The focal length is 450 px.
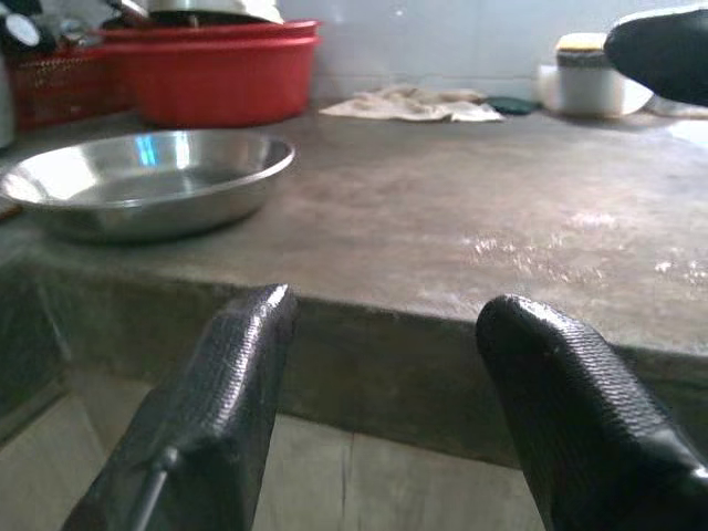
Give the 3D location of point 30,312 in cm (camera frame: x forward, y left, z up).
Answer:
(24.5, 17.9, -2.5)

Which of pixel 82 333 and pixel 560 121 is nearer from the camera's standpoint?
pixel 82 333

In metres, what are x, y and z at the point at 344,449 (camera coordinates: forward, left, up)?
(0.263, 0.007, -0.107)

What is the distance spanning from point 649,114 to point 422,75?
1.021 feet

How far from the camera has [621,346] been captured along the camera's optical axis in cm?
15.6

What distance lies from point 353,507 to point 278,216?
0.642ft

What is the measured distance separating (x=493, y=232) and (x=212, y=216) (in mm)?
153

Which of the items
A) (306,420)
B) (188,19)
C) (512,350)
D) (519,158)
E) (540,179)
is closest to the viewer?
(512,350)

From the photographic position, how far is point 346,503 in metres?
0.296

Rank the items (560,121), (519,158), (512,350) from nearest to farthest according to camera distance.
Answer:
(512,350) → (519,158) → (560,121)

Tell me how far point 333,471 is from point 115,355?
148 millimetres

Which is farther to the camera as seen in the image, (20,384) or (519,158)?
(519,158)

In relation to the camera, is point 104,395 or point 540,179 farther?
point 540,179

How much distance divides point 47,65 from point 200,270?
0.515 metres

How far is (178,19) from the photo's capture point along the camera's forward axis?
1.518ft

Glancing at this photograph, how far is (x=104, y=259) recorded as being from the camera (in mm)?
230

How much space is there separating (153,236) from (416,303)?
0.146m

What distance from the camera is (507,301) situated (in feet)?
0.308

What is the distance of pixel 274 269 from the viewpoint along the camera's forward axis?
0.214 meters

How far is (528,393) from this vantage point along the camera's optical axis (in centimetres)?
7.8

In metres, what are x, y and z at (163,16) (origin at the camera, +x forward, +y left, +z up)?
(0.459, 0.200, 0.257)

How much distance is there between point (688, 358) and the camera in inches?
5.93

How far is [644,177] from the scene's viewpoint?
329 millimetres
